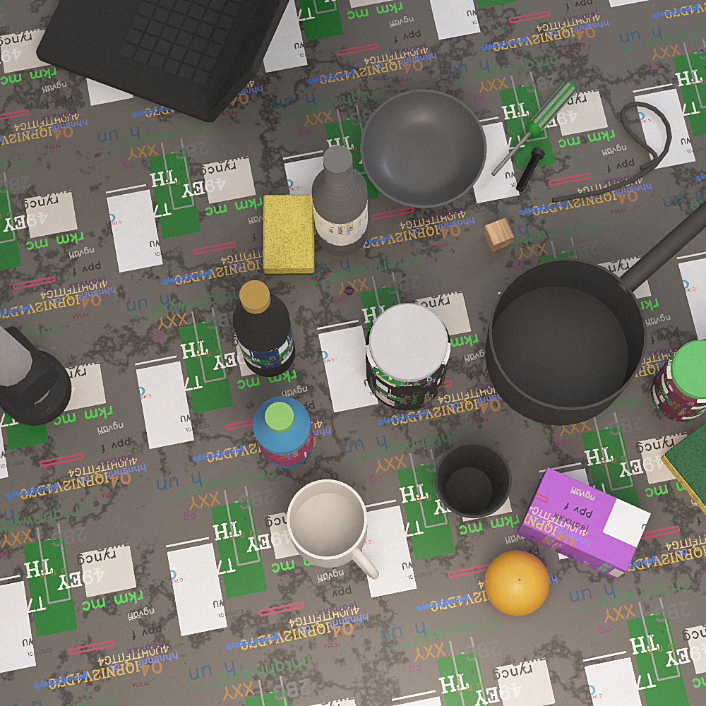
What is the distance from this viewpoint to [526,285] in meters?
1.753

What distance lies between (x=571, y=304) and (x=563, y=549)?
28.6 cm

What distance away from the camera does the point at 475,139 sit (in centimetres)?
180.9

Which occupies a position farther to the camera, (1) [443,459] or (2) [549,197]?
(2) [549,197]

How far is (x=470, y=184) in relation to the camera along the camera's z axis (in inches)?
70.21

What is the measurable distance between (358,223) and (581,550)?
0.427m

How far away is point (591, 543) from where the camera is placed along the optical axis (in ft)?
5.377

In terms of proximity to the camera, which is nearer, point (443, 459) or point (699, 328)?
point (443, 459)

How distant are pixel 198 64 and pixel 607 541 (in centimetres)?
73.5

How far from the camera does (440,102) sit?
1.819 metres

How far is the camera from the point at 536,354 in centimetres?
176.6

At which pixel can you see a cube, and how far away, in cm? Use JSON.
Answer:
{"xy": [498, 234], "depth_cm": 177.9}

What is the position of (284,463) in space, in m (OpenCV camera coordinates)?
(-0.076, 0.121, 1.711)

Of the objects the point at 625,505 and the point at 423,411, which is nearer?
the point at 625,505

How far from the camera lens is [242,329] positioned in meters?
1.620

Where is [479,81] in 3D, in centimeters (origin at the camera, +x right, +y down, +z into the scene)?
(15.1, -32.3, 185.2)

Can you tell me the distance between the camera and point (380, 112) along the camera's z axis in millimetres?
1810

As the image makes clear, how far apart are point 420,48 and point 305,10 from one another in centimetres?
14.7
